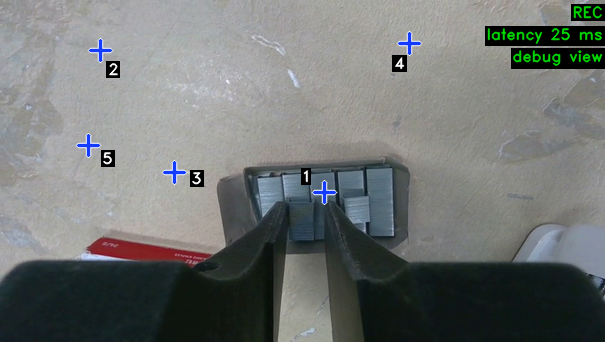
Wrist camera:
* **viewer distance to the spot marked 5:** 15.9 cm
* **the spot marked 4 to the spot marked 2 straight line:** 14.6 cm
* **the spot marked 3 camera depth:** 16.0 cm
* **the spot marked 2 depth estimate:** 14.7 cm
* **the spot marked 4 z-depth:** 13.9 cm
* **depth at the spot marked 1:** 14.9 cm
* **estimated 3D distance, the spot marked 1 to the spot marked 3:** 7.8 cm
